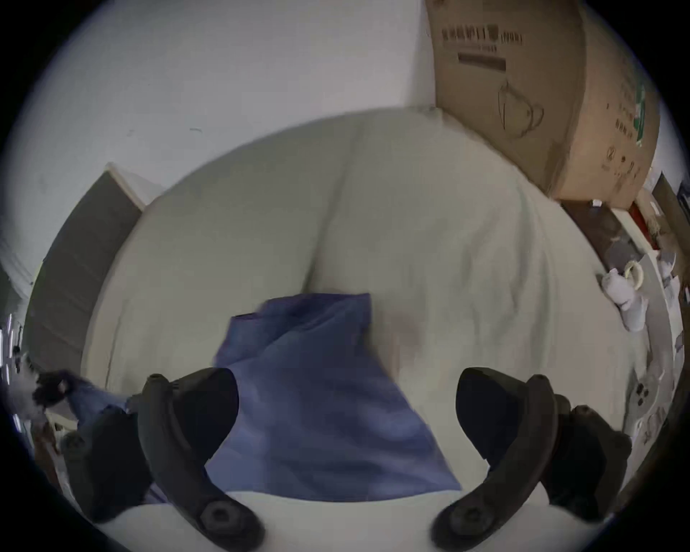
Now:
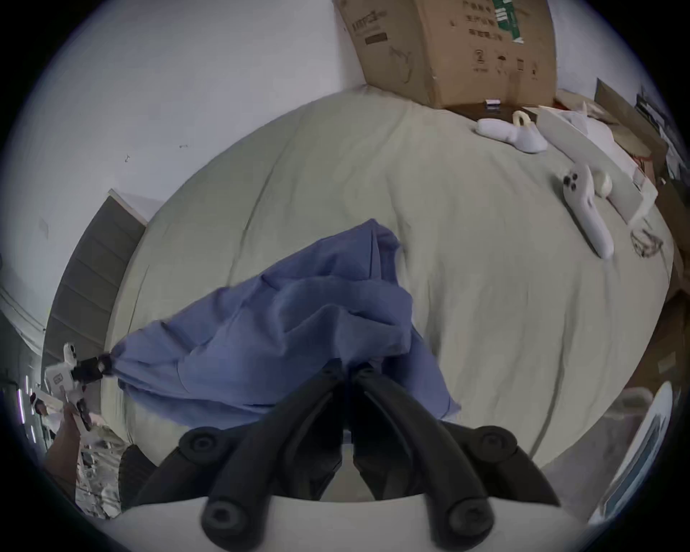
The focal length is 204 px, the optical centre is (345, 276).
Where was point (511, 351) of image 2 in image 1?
out of view
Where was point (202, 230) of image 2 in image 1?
[185, 314]
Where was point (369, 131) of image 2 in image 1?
[490, 225]
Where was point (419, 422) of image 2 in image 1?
on the gripper
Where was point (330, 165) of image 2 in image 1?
[436, 306]
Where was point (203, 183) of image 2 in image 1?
[202, 188]
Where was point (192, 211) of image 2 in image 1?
[177, 244]
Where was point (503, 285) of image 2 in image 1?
out of view
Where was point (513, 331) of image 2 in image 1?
out of view
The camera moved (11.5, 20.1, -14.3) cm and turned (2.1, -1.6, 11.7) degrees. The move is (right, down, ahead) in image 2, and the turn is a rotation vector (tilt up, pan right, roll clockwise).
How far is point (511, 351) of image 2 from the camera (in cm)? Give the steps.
In image 1: out of view, so can't triangulate
Depth by eye ≈ 11.9 cm
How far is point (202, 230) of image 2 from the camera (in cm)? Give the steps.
In image 1: (185, 314)
Lens distortion: too large to triangulate
Depth by eye ≈ 36.3 cm
